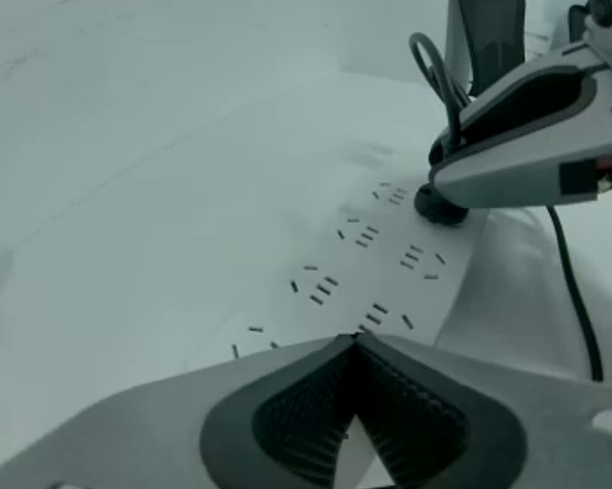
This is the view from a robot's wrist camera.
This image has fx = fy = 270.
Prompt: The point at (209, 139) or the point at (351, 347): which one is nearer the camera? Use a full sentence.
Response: Of the point at (209, 139) and the point at (351, 347), the lower depth value goes to the point at (351, 347).

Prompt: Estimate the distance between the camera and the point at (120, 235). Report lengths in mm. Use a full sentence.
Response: The distance from the camera to the point at (120, 235) is 227 millimeters.

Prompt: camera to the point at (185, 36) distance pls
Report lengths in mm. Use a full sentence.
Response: In camera coordinates, the point at (185, 36) has a depth of 270 millimeters.

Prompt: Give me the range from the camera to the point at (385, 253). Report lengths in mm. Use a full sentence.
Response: From where the picture was taken, the point at (385, 253) is about 142 millimeters away.

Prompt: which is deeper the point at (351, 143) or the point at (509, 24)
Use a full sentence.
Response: When the point at (351, 143) and the point at (509, 24) are compared by camera distance, the farther is the point at (509, 24).

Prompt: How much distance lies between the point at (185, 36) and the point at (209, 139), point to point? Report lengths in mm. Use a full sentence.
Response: The point at (209, 139) lies at a distance from the point at (185, 36) of about 136 millimeters.

